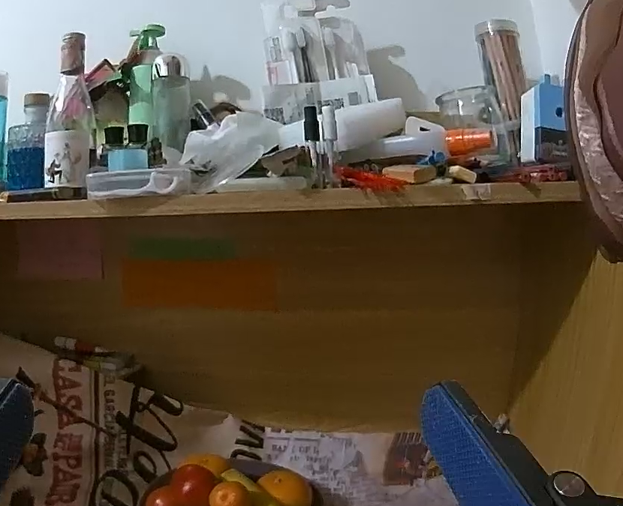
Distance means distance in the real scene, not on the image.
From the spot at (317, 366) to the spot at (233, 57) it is 41 centimetres.
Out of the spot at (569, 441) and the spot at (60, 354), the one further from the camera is the spot at (60, 354).
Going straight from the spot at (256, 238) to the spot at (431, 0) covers 39 centimetres.
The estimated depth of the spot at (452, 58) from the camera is 54 centimetres.
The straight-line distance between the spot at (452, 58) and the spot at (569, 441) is 46 centimetres.
